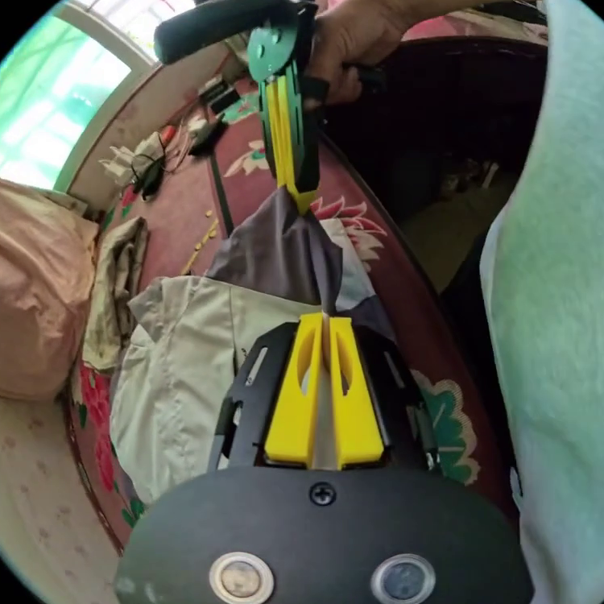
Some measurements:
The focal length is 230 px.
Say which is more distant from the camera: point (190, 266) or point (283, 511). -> Point (190, 266).
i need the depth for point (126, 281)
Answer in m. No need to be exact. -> Approx. 0.55 meters.
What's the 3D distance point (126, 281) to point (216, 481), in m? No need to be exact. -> Approx. 0.71 meters.
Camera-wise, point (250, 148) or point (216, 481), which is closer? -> Point (216, 481).
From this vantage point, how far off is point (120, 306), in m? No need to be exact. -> Approx. 0.52 meters.
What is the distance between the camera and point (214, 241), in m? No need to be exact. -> Approx. 0.45 meters.
